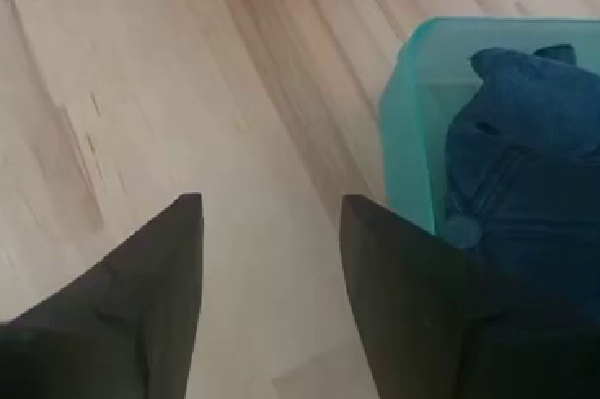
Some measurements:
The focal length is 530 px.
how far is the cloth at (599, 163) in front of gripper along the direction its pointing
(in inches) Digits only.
3.2
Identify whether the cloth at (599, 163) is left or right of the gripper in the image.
right
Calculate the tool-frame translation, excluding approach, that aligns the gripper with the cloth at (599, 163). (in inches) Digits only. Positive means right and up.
4.9, -1.0
